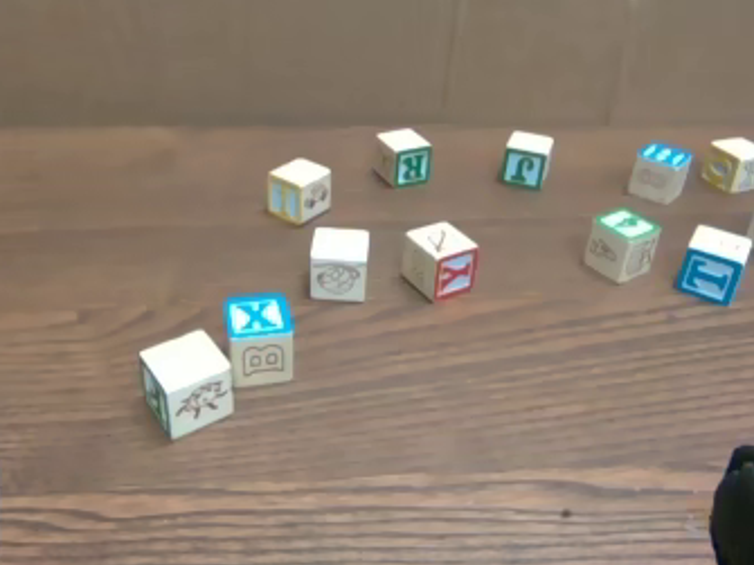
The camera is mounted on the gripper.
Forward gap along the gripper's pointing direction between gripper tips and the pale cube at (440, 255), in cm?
27.9 centimetres
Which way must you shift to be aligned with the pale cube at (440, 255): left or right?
Right
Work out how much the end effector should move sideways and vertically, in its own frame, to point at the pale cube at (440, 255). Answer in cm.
6.1 centimetres to the right / 11.6 centimetres down
